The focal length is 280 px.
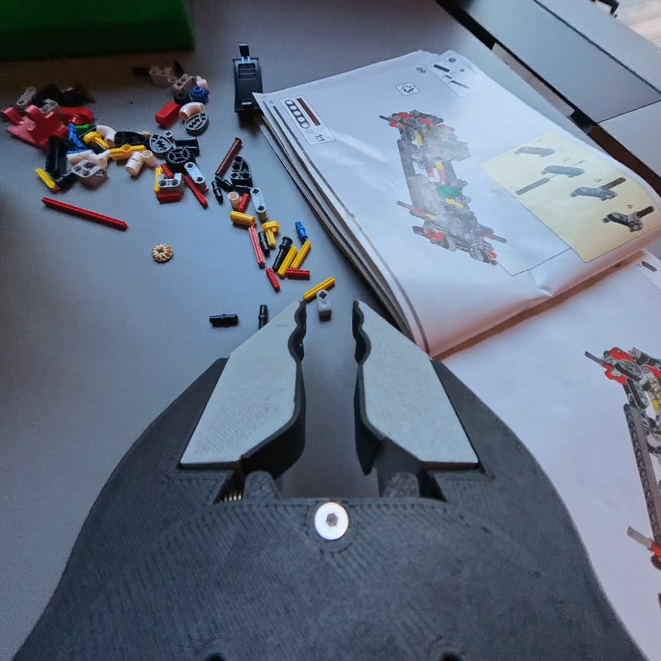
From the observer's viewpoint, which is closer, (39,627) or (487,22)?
(39,627)

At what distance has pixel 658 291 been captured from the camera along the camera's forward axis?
0.181 meters

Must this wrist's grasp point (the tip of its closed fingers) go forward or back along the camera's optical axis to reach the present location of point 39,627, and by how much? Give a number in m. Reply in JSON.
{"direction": "back", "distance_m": 0.112}

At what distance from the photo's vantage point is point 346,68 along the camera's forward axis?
0.871 ft

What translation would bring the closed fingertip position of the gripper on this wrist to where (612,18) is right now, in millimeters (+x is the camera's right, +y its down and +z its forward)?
(322, -341, 163)

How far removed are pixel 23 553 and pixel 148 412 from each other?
74mm

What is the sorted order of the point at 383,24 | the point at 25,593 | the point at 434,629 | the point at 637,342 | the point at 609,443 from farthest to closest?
the point at 383,24
the point at 637,342
the point at 609,443
the point at 25,593
the point at 434,629

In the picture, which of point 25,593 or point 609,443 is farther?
point 609,443

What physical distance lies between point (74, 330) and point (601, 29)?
58.0 centimetres

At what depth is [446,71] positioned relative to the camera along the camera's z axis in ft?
0.830

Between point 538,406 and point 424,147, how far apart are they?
0.197m

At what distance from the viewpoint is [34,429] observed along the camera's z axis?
14.4 cm

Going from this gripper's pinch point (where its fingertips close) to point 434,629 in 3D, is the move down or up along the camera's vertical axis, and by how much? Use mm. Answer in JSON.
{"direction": "down", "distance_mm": 56}

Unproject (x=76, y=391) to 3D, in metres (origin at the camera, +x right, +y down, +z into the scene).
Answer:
(-0.139, 0.033, 0.152)

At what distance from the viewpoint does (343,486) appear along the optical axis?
0.140 m

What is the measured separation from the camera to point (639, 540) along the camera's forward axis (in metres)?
0.132

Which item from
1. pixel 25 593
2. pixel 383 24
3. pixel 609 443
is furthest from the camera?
pixel 383 24

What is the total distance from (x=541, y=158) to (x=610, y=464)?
20.3 centimetres

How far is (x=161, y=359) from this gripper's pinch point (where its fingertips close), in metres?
0.102

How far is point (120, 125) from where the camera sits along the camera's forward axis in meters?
0.227

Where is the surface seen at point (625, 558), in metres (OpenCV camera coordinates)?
(0.137, 0.106, 0.129)

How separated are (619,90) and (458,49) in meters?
0.160

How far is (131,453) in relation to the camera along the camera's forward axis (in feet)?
0.214

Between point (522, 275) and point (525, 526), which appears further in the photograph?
point (522, 275)

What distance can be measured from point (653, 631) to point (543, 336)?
0.135 meters

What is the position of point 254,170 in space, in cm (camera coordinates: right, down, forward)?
(-5.9, -12.4, 21.5)

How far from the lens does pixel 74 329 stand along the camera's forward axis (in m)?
0.164
